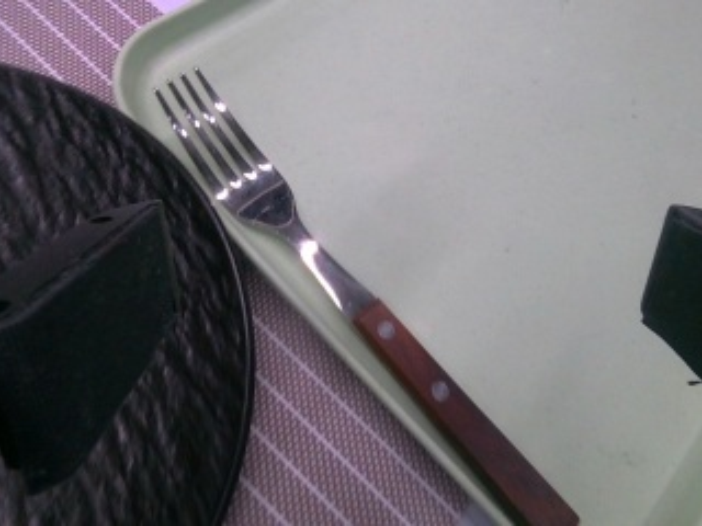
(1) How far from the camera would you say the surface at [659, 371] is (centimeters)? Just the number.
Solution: 17.7
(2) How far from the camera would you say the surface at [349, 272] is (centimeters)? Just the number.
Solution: 17.4
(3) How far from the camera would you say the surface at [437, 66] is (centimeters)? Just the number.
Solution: 21.2
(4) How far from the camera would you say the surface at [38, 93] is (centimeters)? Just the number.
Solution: 16.4
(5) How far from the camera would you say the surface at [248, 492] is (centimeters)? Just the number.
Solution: 14.9
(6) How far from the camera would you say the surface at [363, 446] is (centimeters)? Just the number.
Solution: 15.8
